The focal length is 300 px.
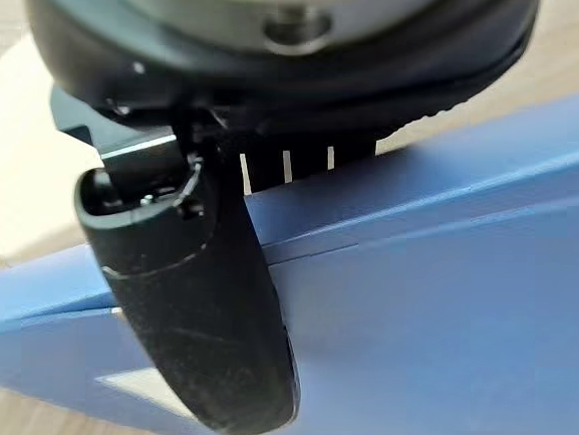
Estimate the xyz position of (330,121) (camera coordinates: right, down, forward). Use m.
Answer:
(0.008, -0.020, 0.065)

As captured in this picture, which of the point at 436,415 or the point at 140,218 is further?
the point at 436,415

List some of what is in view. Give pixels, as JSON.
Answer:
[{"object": "blue folder", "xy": [440, 311]}]

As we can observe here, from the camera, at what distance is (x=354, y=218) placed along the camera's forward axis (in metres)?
0.07

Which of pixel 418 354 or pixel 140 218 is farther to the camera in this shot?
pixel 418 354

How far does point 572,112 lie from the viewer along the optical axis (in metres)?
0.07

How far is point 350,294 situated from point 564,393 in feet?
0.31

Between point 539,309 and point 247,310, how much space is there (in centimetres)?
8.3

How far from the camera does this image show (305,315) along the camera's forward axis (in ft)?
0.28

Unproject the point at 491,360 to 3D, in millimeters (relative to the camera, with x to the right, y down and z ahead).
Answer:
(65, 46, 98)

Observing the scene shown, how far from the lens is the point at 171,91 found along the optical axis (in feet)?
0.17

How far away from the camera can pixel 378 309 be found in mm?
86

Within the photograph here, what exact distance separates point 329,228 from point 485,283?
0.153 feet

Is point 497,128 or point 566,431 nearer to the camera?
point 497,128

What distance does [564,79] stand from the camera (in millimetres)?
157

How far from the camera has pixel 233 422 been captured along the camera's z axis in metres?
0.08

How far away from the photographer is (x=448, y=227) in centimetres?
7.1

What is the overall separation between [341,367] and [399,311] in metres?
0.03
